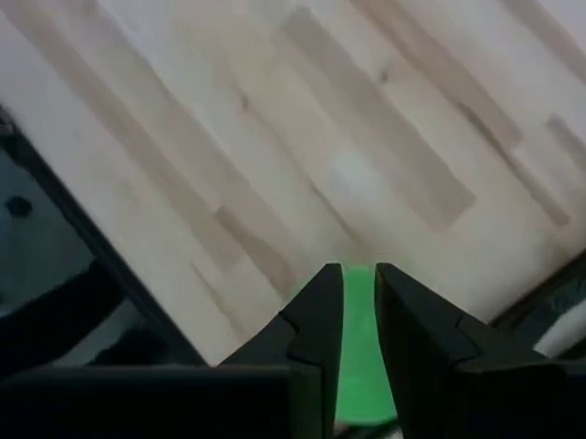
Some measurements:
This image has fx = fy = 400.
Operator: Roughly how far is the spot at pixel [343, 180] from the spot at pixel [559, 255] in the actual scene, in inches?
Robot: About 7.4 inches apart.
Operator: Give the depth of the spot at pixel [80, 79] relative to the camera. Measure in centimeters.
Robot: The depth is 40.4 centimeters.
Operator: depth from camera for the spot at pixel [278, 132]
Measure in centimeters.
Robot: That's 36.1 centimeters.
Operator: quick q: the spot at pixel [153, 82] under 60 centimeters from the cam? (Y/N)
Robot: Y
